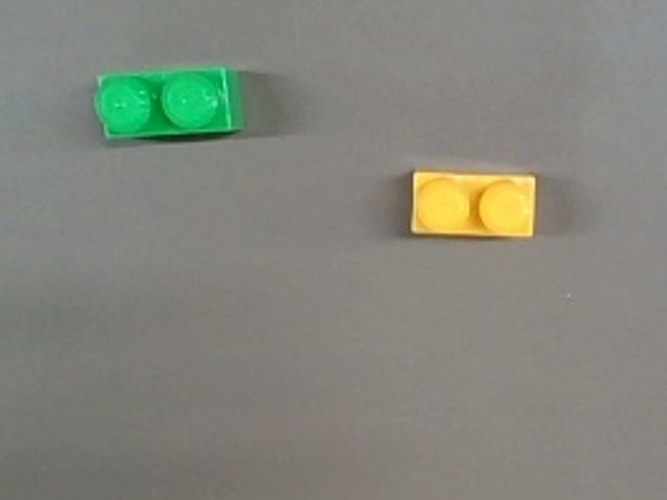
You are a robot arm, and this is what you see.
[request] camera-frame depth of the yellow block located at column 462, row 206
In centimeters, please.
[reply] 49.3 centimeters.
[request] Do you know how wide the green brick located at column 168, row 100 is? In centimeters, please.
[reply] 3.1 centimeters.
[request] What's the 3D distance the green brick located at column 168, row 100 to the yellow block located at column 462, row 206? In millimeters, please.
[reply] 151 millimeters.
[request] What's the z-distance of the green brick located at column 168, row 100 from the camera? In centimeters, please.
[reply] 47.3 centimeters.
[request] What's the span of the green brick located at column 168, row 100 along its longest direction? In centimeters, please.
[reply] 6.8 centimeters.
